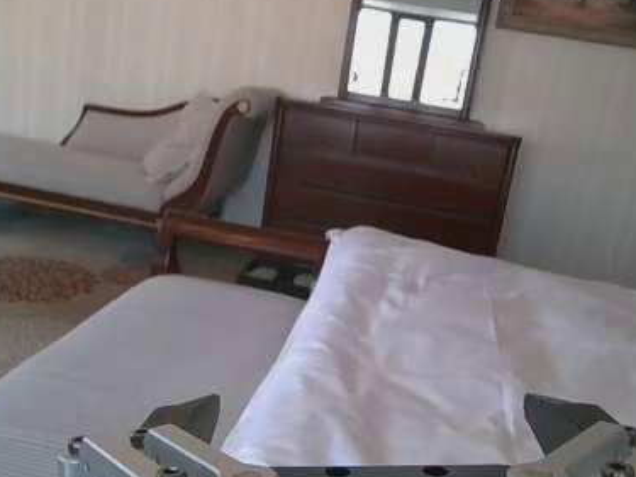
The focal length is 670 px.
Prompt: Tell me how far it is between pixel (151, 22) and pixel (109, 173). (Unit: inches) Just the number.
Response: 39.5

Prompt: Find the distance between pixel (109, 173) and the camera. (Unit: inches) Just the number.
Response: 127.1

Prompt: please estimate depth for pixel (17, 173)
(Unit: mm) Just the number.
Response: 3222

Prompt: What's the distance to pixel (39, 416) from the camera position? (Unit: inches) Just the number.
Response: 39.5

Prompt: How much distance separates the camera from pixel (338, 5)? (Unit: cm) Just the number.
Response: 353.5

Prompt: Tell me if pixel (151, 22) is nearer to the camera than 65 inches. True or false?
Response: false

